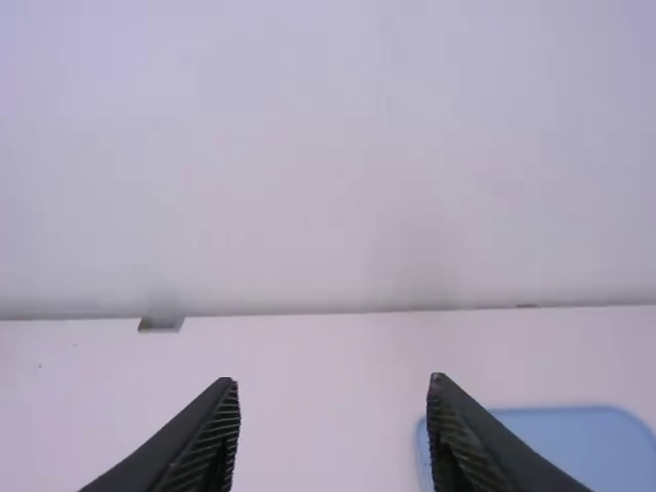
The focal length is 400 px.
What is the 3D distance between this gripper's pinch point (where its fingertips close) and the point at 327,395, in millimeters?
436

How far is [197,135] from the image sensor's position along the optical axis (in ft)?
1.574

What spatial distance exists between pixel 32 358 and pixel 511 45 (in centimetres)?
72.5

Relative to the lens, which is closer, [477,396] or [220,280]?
[477,396]

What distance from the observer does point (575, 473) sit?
419 millimetres

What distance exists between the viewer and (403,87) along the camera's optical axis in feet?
1.488

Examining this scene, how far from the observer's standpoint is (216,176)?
0.511 metres

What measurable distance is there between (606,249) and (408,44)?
0.421 metres

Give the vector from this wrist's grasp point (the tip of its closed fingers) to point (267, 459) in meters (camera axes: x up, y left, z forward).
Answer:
(-0.194, 0.069, 0.344)

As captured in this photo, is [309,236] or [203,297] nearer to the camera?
[309,236]

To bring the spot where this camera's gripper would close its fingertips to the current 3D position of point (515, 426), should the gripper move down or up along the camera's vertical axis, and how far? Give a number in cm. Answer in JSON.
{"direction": "down", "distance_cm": 16.9}

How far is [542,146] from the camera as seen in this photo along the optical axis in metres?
0.495

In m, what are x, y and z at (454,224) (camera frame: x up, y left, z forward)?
(0.036, -0.174, 0.558)

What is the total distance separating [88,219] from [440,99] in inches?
18.94

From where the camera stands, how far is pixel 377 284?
2.022 feet

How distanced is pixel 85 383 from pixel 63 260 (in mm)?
185

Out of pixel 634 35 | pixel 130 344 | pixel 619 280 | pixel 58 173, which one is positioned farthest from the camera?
pixel 619 280

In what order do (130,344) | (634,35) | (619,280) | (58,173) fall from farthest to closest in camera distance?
(619,280), (130,344), (58,173), (634,35)

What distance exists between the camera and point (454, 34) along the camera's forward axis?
1.388ft

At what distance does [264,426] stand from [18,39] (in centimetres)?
50.1

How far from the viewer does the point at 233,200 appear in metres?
0.530

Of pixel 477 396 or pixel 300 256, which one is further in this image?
pixel 300 256

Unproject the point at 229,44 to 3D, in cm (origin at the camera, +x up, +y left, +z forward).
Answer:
(22.0, 10.7, 42.5)

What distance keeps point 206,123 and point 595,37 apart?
439mm

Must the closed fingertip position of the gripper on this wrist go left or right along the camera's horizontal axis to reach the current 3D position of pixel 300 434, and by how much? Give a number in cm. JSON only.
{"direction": "left", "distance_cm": 3.4}

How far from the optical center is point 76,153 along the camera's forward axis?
49.0 centimetres

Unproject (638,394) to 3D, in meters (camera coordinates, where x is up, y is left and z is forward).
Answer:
(-0.181, -0.389, 0.501)
